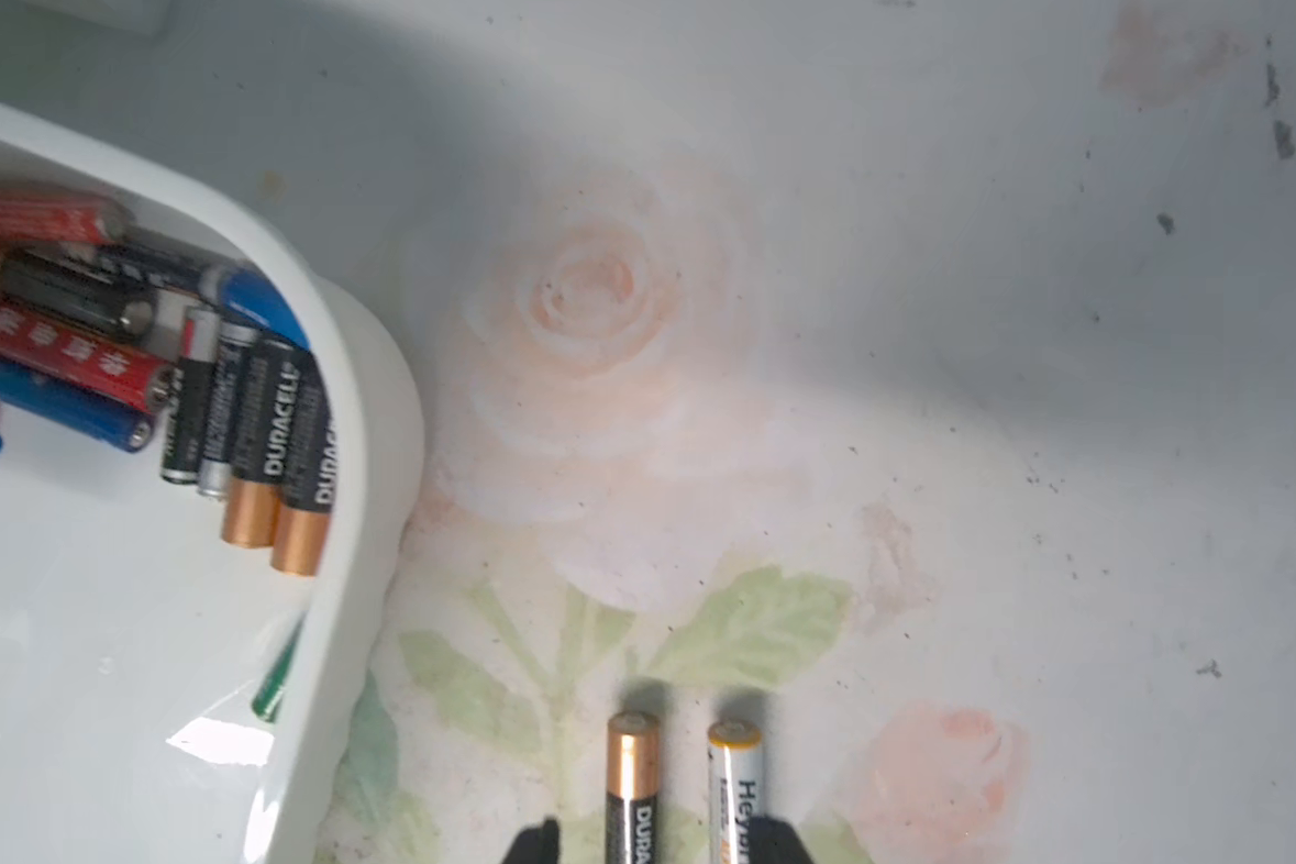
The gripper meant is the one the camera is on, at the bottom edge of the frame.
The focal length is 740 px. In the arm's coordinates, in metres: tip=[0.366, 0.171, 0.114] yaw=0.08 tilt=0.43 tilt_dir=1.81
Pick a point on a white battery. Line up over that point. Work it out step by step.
White battery: pixel (731, 740)
Where the gripper would land: (661, 615)
Offset right in the picture ≈ 0.018 m
Offset up in the picture ≈ -0.027 m
Picture right, in the arm's axes = (cos(yaw), sin(yaw)) = (cos(0.08), sin(0.08)) = (0.997, 0.080)
Picture up, in the arm's axes = (-sin(yaw), cos(yaw)) = (-0.080, 0.997)
Move = offset right * picture right + offset up * picture up = 0.018 * (0.997, 0.080) + (-0.027) * (-0.080, 0.997) = (0.020, -0.025) m
New position = tip + move = (0.366, 0.171) + (0.020, -0.025) = (0.386, 0.146) m
Length of the move = sqrt(0.020^2 + (-0.025)^2) = 0.032 m
Lined up already (within 0.02 m)? 0.032 >= 0.02, so no
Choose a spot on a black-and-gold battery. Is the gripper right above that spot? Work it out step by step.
Black-and-gold battery: pixel (637, 730)
Where the gripper would land: (661, 615)
Offset right in the picture ≈ -0.006 m
Offset up in the picture ≈ -0.026 m
Picture right, in the arm's axes = (cos(yaw), sin(yaw)) = (cos(0.08), sin(0.08)) = (0.997, 0.080)
Picture up, in the arm's axes = (-sin(yaw), cos(yaw)) = (-0.080, 0.997)
Move = offset right * picture right + offset up * picture up = -0.006 * (0.997, 0.080) + (-0.026) * (-0.080, 0.997) = (-0.004, -0.026) m
New position = tip + move = (0.366, 0.171) + (-0.004, -0.026) = (0.362, 0.145) m
Length of the move = sqrt((-0.004)^2 + (-0.026)^2) = 0.026 m
Lined up (within 0.02 m)? 0.026 >= 0.02, so no
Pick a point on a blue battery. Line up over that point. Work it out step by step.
Blue battery: pixel (79, 410)
Where the gripper would land: (661, 615)
Offset right in the picture ≈ -0.150 m
Offset up in the picture ≈ 0.049 m
Picture right, in the arm's axes = (cos(yaw), sin(yaw)) = (cos(0.08), sin(0.08)) = (0.997, 0.080)
Picture up, in the arm's axes = (-sin(yaw), cos(yaw)) = (-0.080, 0.997)
Move = offset right * picture right + offset up * picture up = -0.150 * (0.997, 0.080) + 0.049 * (-0.080, 0.997) = (-0.153, 0.037) m
New position = tip + move = (0.366, 0.171) + (-0.153, 0.037) = (0.213, 0.208) m
Length of the move = sqrt((-0.153)^2 + 0.037^2) = 0.157 m
Lined up already (within 0.02 m)? 0.157 >= 0.02, so no
